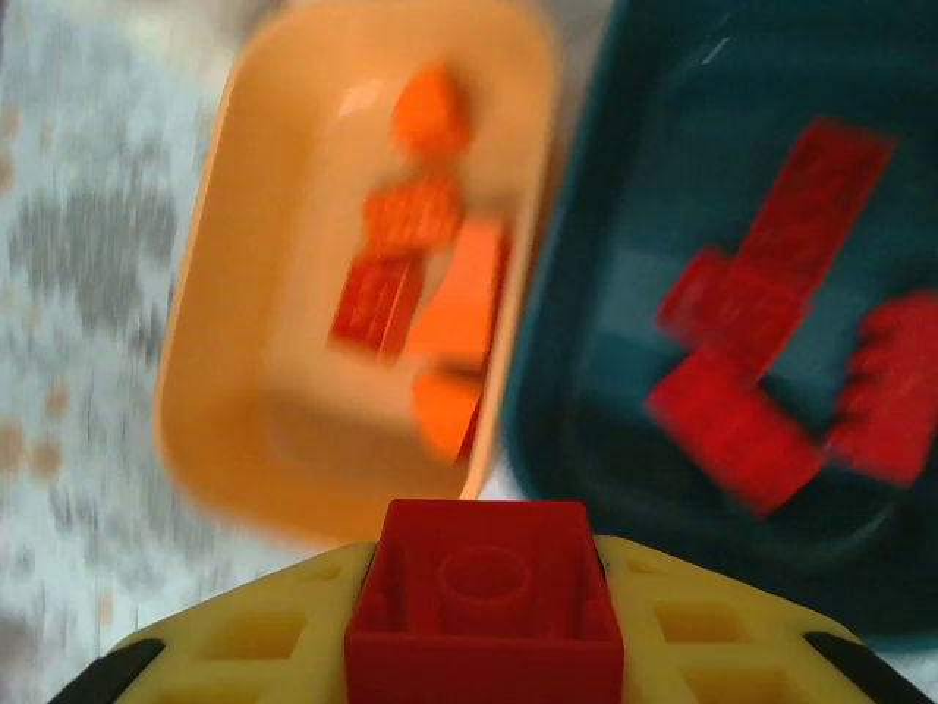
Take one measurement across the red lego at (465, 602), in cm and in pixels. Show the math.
Real span ≈ 2.8 cm
Endpoints: (358, 602), (610, 602)
Apparent span = 610 - 358 = 252 px
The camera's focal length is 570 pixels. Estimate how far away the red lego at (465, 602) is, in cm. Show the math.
Depth = focal length · real span / apparent span = 570 · 2.8 / 252 = 6.3 cm
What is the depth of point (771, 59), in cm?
25.1
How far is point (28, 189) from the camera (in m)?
0.41
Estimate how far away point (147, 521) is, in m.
0.34
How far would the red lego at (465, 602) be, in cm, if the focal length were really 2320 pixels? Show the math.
Depth = focal length · real span / apparent span = 2320 · 2.8 / 252 = 25.8 cm
